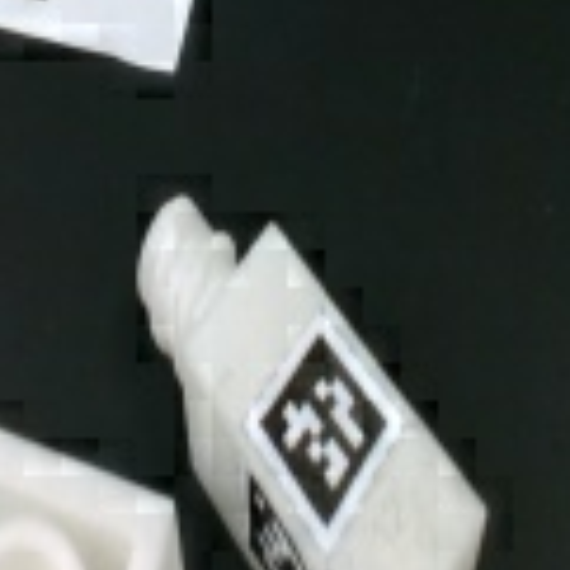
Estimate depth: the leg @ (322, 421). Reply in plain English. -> Close to 16 centimetres.
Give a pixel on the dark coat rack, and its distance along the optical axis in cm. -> I can't tell, because I don't see any dark coat rack.
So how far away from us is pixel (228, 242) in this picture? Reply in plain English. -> 18 centimetres.
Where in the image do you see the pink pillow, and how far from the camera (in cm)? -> I'd need a view that shows the pink pillow, and this one doesn't.
